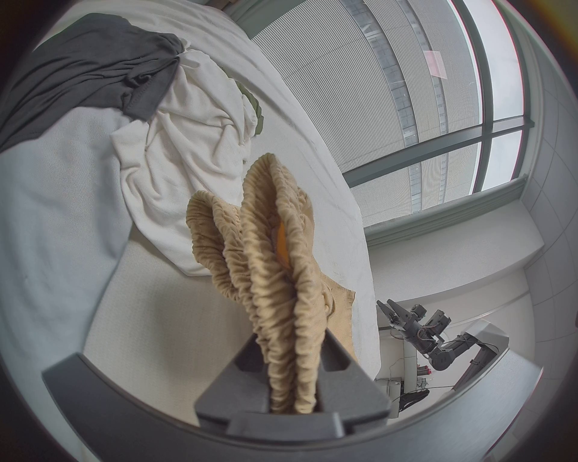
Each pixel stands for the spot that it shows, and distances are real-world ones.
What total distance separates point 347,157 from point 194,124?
4.591 feet

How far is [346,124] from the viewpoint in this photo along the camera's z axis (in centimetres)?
101.2

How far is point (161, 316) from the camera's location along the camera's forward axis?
0.091 m

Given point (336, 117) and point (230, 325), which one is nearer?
point (230, 325)

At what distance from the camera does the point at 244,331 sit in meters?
0.149

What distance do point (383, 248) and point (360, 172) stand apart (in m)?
1.162

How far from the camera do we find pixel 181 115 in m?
0.105

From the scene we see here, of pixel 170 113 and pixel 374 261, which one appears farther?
pixel 374 261

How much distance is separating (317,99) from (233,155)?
3.719 ft

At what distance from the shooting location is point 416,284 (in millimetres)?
1474

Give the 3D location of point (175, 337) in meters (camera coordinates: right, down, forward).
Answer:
(-0.091, 0.086, 0.093)

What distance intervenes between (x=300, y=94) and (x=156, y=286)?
49.33 inches

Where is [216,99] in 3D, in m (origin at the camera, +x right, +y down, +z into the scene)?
(-0.076, -0.140, 0.126)

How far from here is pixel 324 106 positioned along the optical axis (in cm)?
91.9

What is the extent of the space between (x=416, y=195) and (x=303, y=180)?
165.7cm

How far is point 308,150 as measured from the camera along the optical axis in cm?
51.5

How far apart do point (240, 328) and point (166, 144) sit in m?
0.192

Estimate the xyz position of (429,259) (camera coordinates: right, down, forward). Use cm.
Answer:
(172.2, 35.1, 148.1)

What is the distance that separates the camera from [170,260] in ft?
0.361

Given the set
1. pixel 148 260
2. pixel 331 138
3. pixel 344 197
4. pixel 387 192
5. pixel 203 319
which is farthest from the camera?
pixel 387 192

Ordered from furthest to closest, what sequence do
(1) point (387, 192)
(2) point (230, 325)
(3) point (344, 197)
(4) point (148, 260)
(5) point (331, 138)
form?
(1) point (387, 192) → (5) point (331, 138) → (3) point (344, 197) → (2) point (230, 325) → (4) point (148, 260)

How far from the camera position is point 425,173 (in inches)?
44.60

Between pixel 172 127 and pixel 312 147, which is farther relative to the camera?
pixel 312 147
